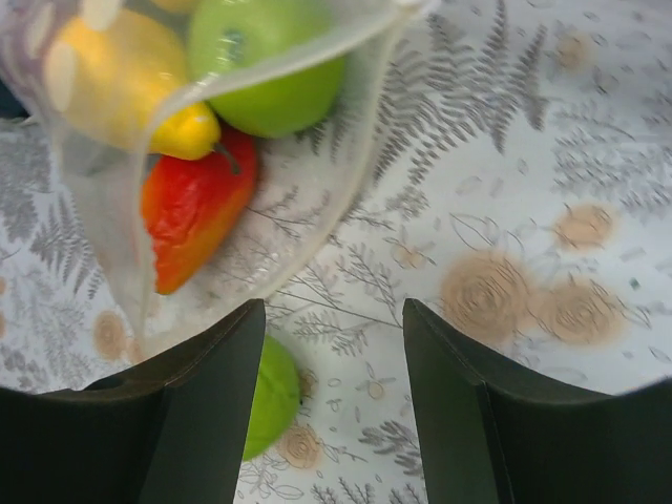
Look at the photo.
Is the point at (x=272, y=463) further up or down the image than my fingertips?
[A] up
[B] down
B
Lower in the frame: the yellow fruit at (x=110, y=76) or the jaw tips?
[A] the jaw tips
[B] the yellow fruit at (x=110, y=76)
A
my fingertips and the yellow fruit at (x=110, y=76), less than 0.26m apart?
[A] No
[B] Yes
B
